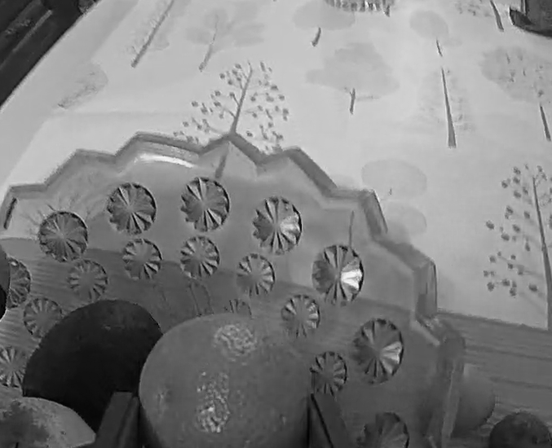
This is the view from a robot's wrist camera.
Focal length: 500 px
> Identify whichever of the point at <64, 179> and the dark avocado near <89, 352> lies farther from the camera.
The point at <64, 179>.
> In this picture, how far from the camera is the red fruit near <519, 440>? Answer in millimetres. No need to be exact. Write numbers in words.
Two hundred one millimetres.
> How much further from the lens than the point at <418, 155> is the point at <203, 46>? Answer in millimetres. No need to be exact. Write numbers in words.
One hundred six millimetres.
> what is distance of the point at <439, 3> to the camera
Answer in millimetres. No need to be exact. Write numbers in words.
Four hundred seventy-two millimetres.
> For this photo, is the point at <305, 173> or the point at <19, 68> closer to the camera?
The point at <305, 173>.
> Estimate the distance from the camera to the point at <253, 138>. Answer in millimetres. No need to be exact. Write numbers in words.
Three hundred sixty-three millimetres.
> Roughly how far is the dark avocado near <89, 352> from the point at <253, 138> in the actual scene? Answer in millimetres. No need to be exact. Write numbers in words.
Two hundred five millimetres.
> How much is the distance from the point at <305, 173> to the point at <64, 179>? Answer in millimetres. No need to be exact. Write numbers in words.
One hundred thirty-eight millimetres.
